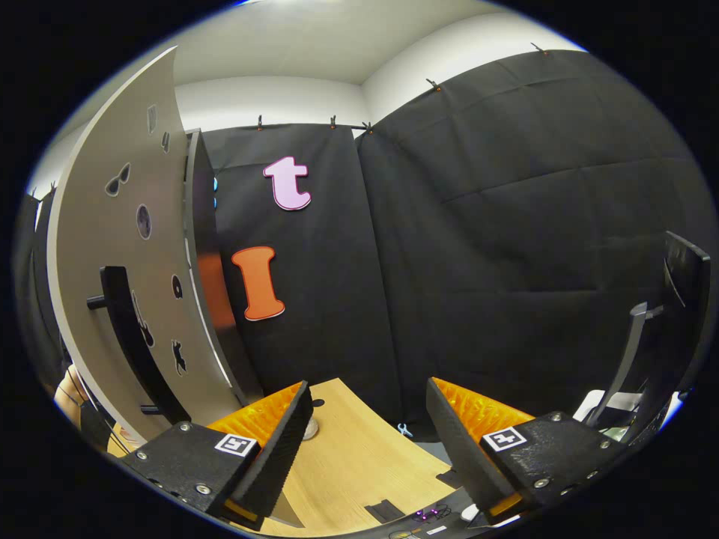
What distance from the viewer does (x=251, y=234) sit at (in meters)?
0.948

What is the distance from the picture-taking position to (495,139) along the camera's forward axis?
0.624 meters

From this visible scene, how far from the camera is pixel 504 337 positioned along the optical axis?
727 mm

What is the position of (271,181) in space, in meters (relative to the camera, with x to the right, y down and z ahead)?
(-0.410, -0.465, 0.996)

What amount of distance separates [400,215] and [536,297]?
73.5 cm

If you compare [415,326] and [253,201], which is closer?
[253,201]

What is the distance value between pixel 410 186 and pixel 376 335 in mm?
845

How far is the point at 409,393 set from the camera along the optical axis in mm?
1191

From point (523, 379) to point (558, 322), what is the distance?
291 mm

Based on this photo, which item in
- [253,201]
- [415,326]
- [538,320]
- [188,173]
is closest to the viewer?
[188,173]

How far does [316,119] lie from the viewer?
122.3 cm

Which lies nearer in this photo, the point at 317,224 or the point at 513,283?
the point at 513,283

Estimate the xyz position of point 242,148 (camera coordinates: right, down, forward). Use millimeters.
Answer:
(-568, -666, 923)

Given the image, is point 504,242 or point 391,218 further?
point 391,218

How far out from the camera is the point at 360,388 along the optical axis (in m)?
1.123

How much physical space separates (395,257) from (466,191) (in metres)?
0.524

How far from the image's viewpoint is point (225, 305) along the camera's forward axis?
64.4 centimetres

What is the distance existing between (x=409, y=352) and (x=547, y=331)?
2.391ft

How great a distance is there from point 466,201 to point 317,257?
69.6 centimetres

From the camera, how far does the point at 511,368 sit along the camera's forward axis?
0.696 meters

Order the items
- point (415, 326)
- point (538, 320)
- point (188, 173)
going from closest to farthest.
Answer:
point (188, 173), point (538, 320), point (415, 326)

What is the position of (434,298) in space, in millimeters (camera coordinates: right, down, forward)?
(329, 142, 1004)

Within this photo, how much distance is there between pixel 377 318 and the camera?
1190 millimetres
